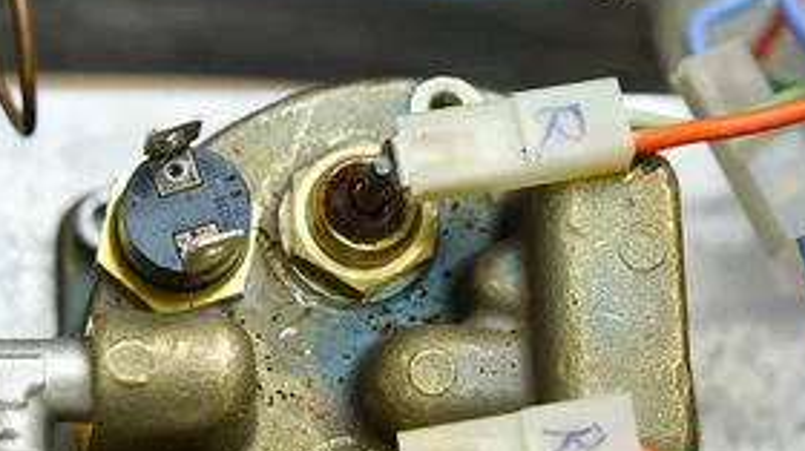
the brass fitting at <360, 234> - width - 16 mm
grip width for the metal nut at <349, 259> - 16 mm
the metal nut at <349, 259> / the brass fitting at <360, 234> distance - 3 mm
